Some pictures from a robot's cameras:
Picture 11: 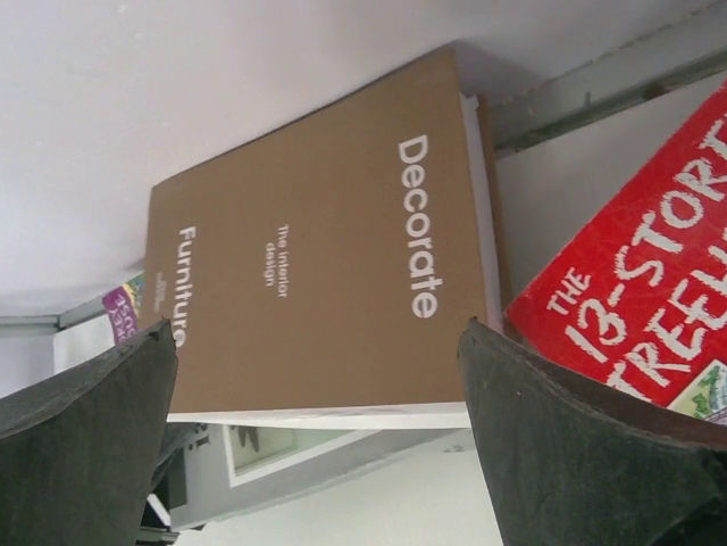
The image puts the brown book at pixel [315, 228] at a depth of 242 millimetres.
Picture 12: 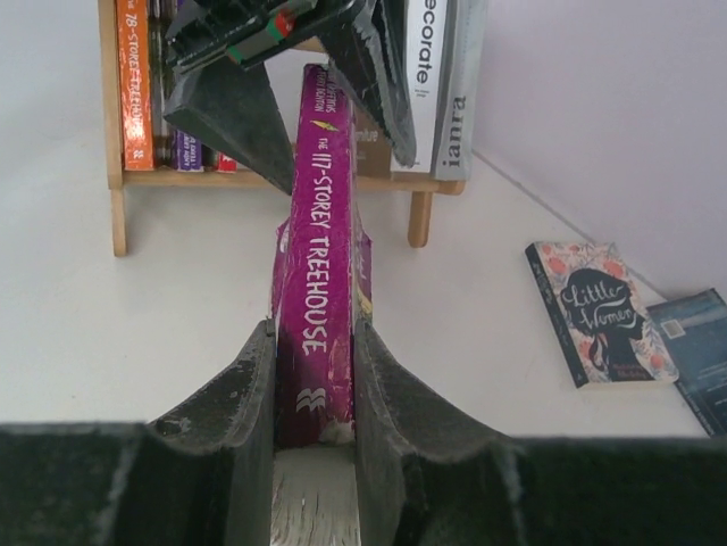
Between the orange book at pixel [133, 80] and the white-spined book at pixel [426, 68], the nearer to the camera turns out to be the orange book.
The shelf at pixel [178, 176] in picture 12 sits 426 millimetres from the camera.
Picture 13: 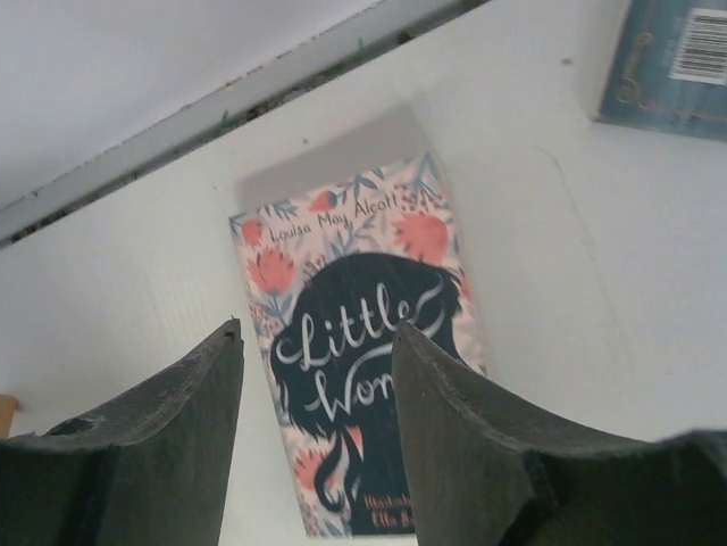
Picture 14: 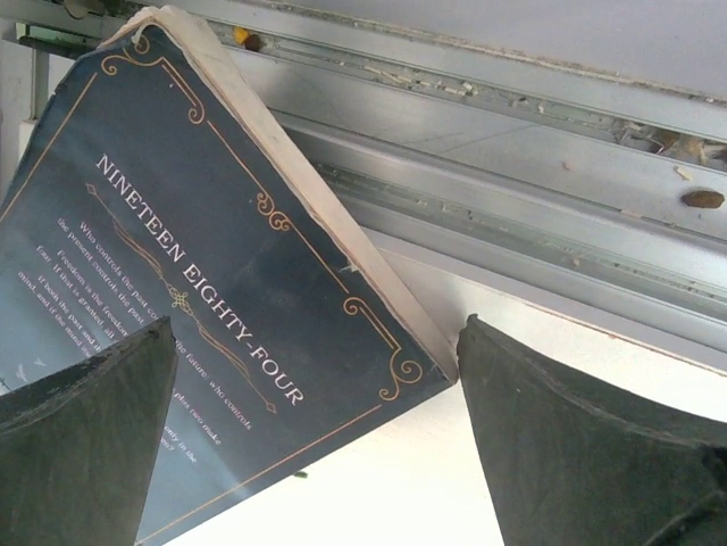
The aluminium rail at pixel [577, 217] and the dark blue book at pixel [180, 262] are 123 millimetres apart.
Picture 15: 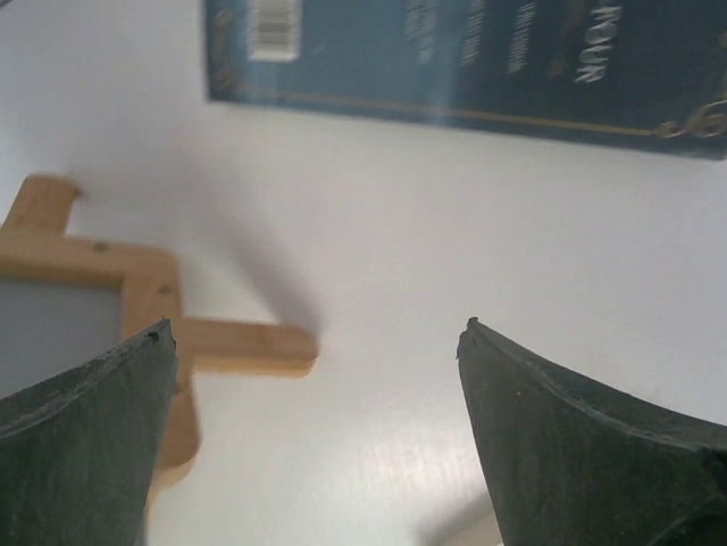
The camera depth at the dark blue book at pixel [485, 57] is 182 millimetres.
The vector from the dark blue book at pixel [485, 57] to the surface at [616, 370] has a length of 142 millimetres.
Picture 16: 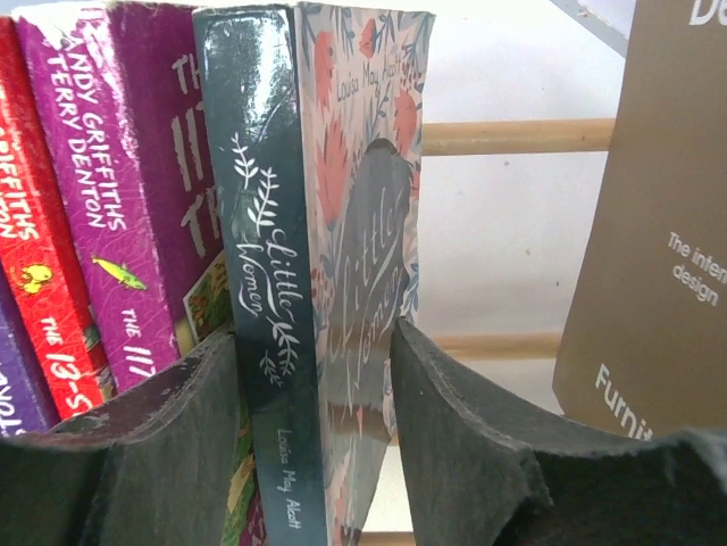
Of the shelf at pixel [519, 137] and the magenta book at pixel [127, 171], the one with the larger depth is the shelf.
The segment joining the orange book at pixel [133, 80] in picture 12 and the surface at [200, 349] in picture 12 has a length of 243 millimetres.
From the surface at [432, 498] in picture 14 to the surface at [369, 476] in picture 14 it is 24 millimetres.
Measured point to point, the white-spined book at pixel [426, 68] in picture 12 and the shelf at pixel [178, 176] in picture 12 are 250 millimetres apart.
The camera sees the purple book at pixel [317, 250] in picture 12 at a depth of 148 millimetres.
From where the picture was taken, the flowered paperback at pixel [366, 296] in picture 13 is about 273 millimetres away.
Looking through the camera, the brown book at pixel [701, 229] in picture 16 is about 169 millimetres away.
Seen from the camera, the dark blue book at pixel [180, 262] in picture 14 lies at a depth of 157 millimetres.
